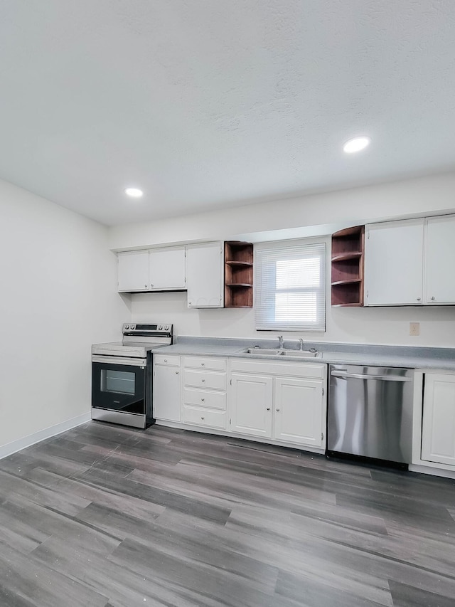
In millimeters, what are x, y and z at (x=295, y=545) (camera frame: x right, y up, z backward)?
(393, -1399, -1535)

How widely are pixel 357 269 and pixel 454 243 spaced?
2.80 ft

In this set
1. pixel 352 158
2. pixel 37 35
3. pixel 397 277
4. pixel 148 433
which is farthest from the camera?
pixel 148 433

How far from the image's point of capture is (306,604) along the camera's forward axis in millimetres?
1218

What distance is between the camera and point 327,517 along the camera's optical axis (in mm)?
1752

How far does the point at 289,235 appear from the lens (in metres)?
3.04

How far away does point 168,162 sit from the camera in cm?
216

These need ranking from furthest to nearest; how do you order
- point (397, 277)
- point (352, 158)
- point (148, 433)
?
point (148, 433), point (397, 277), point (352, 158)

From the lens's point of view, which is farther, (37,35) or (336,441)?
(336,441)

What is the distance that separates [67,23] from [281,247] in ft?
8.51

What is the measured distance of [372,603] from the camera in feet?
4.01

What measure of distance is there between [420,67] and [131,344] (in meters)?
3.70

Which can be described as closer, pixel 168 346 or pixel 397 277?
pixel 397 277

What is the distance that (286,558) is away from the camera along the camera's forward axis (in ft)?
4.76

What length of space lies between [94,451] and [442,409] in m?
3.14

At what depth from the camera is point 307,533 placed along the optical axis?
1625 millimetres

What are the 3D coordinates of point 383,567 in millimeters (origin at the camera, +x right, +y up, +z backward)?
(827, -1398, -1406)

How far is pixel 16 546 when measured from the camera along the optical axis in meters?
1.52

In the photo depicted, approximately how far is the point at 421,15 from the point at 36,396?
12.7 feet

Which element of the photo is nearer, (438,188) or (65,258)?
(438,188)

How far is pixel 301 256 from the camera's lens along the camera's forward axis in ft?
10.5

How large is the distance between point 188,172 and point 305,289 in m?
1.83

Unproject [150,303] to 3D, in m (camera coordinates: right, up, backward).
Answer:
(-1.15, 0.00, -3.95)
